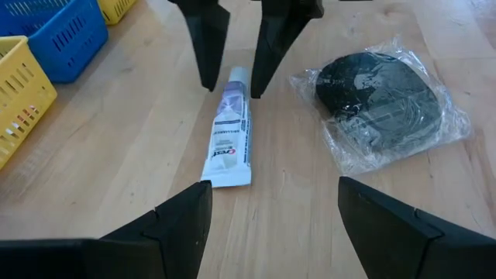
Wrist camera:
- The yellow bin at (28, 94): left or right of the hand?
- Left for the yellow bin at (28, 94).
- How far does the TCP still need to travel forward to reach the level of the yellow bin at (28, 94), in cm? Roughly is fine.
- About 12 cm, forward only.
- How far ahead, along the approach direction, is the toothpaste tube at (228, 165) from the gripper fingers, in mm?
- Something like 53 mm.
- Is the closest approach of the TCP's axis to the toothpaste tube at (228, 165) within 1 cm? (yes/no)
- no
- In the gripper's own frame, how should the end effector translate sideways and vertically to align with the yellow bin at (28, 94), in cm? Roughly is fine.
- You'd move 21 cm left and 2 cm up.
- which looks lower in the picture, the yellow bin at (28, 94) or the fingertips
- The fingertips are lower in the picture.
